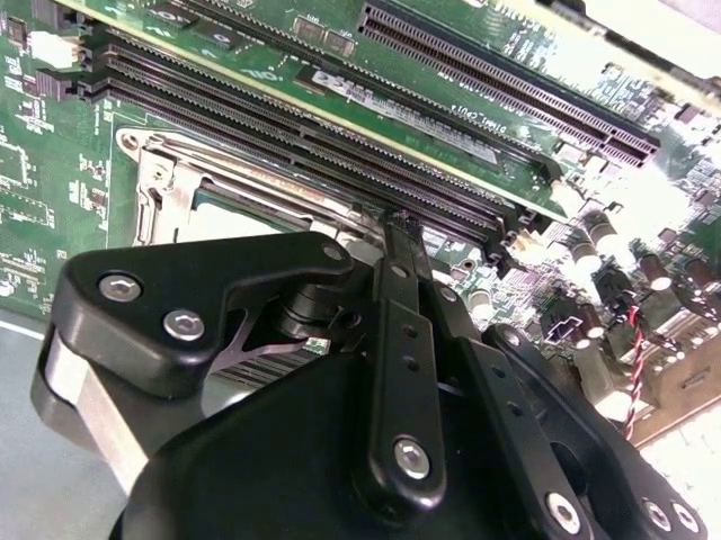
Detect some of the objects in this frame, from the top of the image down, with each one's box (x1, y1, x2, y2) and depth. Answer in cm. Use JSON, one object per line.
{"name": "green computer motherboard", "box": [0, 0, 721, 334], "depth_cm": 12.8}
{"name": "green RAM module", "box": [60, 0, 568, 222], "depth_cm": 11.9}

